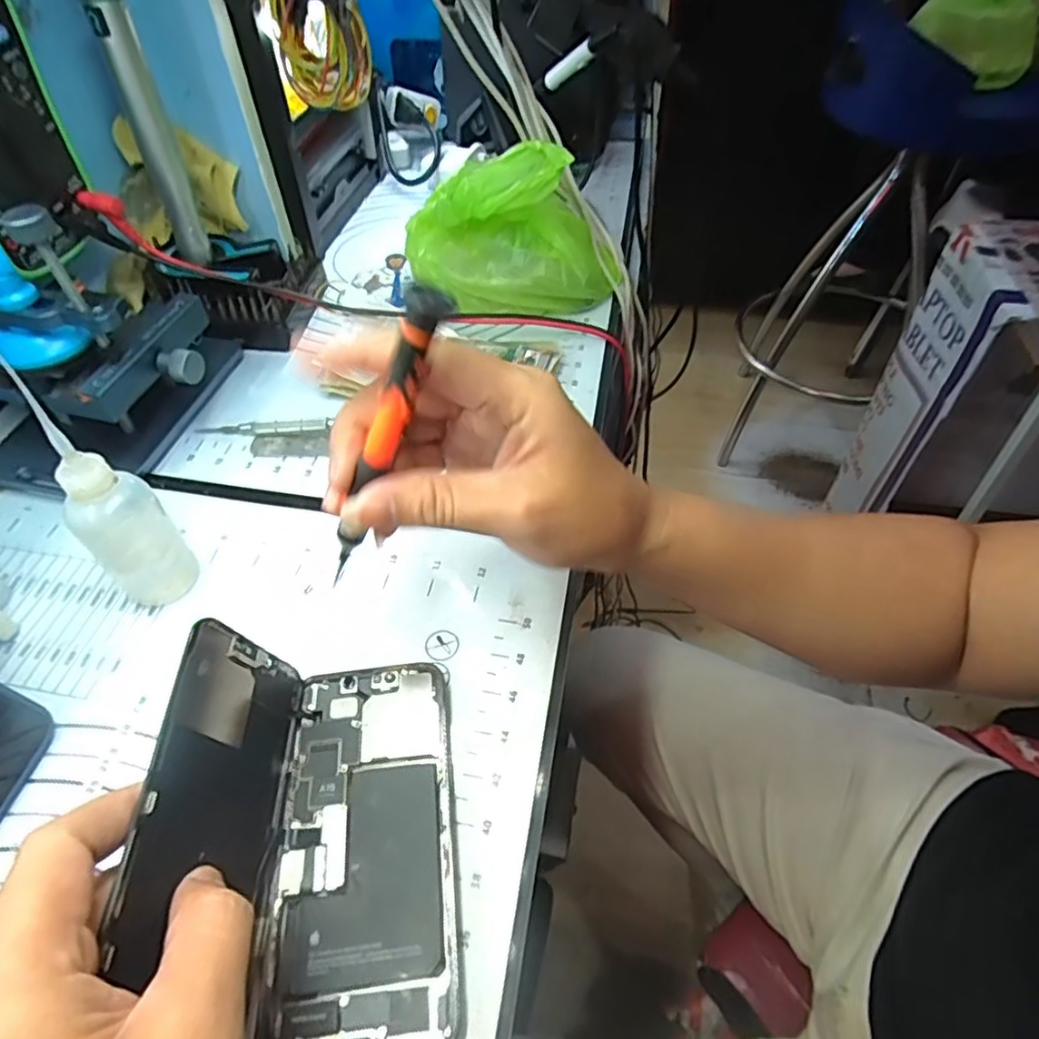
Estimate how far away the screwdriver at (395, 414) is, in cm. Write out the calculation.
Edge pixels: (421, 284), (338, 579)
True span across the view ≈ 11.4 cm
Span in pixels = √((421 − 338)² + (579 − 284)²) = 306 px
Focal length ≈ 630 px
Distance from the camera = focal length × true span ÷ span in pixels = 630 × 11.4 ÷ 306 = 23.5 cm
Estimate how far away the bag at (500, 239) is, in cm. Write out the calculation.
Edge pixels: (408, 262), (616, 263)
True span across the view ≈ 15.2 cm
Span in pixels = √((616 − 408)² + (263 − 262)²) = 208 px
Distance from the camera = focal length × true span ÷ span in pixels = 630 × 15.2 ÷ 208 = 46.0 cm
